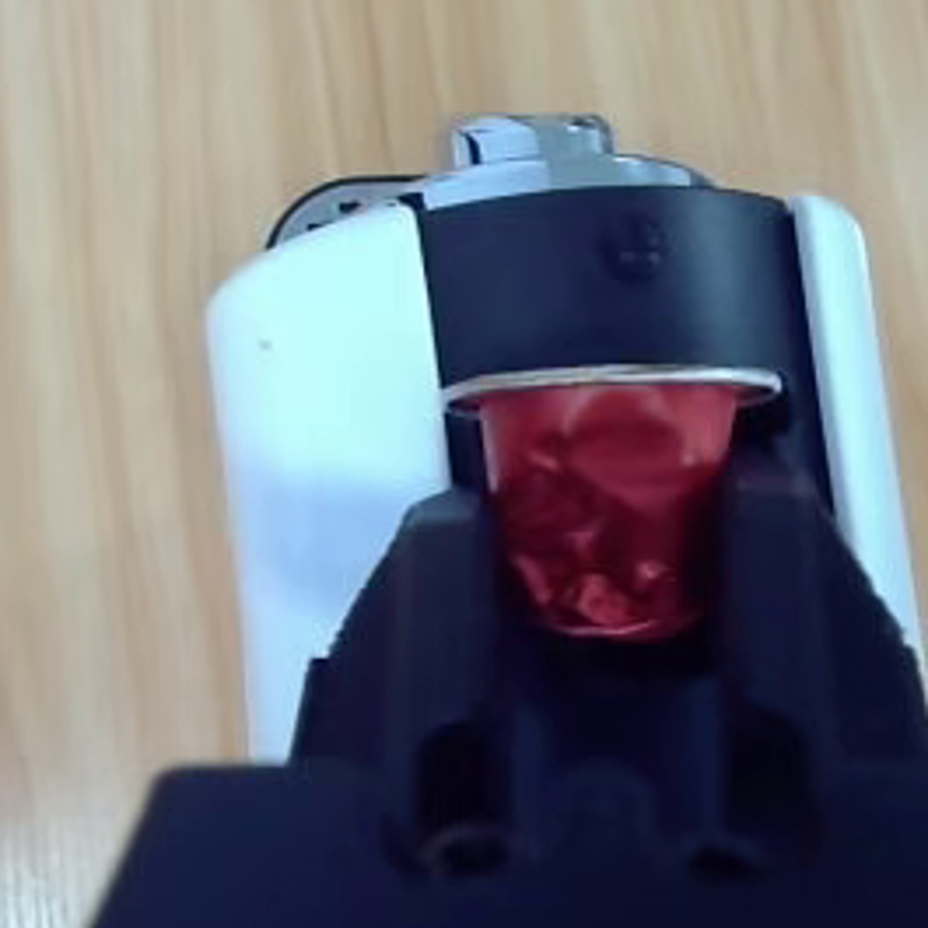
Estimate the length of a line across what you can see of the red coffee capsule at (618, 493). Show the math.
True span ≈ 3.0 cm
Endpoints: (618, 376), (618, 642)
Span in the image = 642 - 376 = 266 px
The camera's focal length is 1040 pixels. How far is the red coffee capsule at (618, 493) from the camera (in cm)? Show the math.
Distance = focal length · true span / span in the image = 1040 · 3.0 / 266 = 11.7 cm
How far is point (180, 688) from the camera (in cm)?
31.0
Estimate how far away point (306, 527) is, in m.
0.128
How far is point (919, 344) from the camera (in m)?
0.385
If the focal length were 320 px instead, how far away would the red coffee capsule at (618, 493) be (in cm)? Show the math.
Distance = focal length · true span / span in the image = 320 · 3.0 / 266 = 3.6 cm
